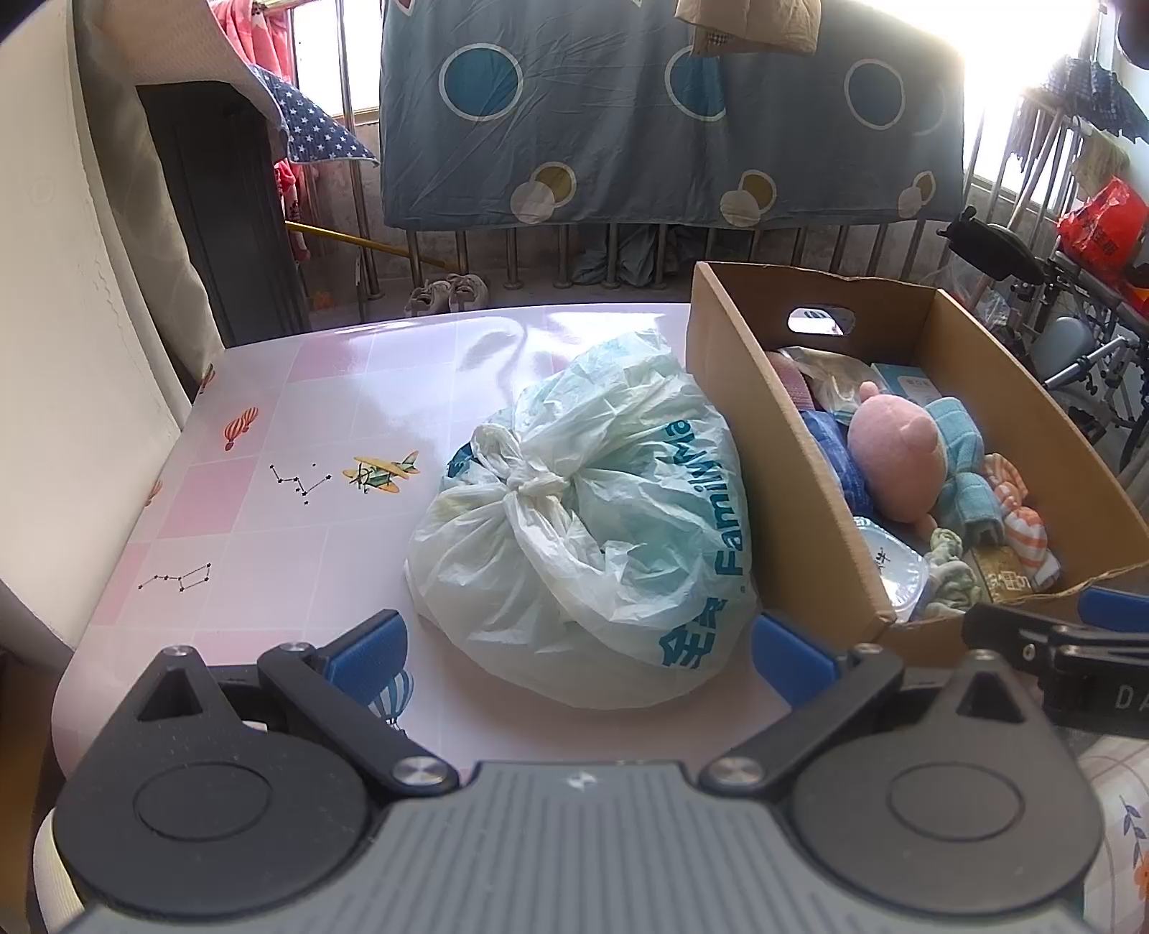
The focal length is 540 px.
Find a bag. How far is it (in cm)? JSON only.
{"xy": [580, 549], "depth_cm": 27.4}
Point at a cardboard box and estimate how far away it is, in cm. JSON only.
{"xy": [816, 572], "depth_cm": 25.5}
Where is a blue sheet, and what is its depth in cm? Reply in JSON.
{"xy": [524, 111], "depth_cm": 111.2}
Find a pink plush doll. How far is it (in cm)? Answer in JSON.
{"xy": [895, 445], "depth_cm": 33.2}
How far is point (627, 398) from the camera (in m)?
0.32
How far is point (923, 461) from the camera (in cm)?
32.5
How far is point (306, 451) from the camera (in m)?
0.45
